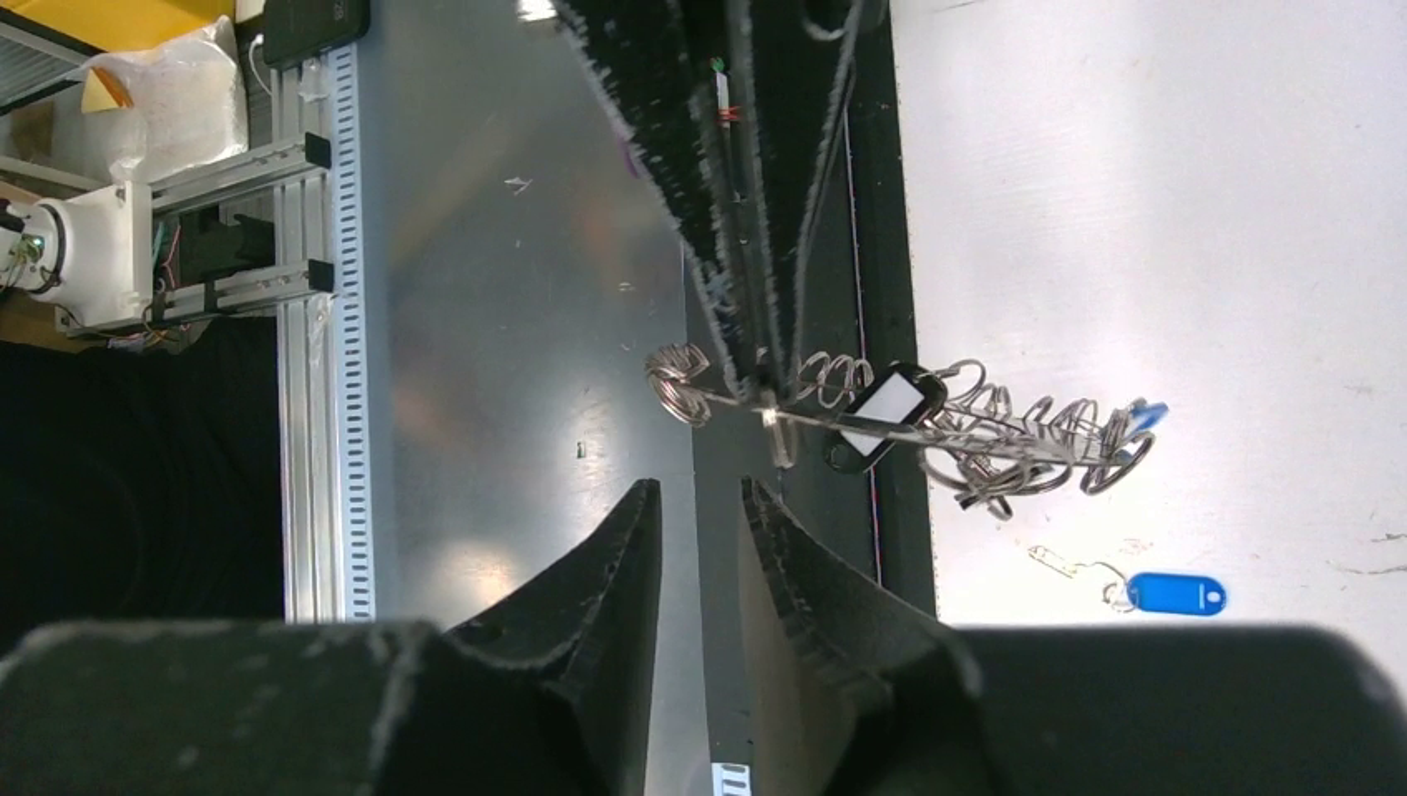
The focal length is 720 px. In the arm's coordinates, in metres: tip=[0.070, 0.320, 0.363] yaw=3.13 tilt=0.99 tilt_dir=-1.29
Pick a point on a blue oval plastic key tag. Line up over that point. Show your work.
Blue oval plastic key tag: at (1188, 596)
Where the gripper would land: (914, 454)
Offset right in the image ≈ 0.153 m
Offset up in the image ≈ -0.080 m
Image right, in the arm's axes = (cos(yaw), sin(yaw)) = (cos(3.13), sin(3.13)) = (-1.000, 0.012)
Image up, in the arm's axes = (-sin(yaw), cos(yaw)) = (-0.012, -1.000)
Move = offset right × image right + offset up × image up = 0.153 × (-1.000, 0.012) + (-0.080) × (-0.012, -1.000) = (-0.152, 0.082) m
New position = tip + move = (0.070, 0.320) + (-0.152, 0.082) = (-0.082, 0.402) m
Distance to move = √((-0.152)² + 0.082²) = 0.173 m
Lined up to begin with (within 0.02 m)? 0.173 ≥ 0.02, so no
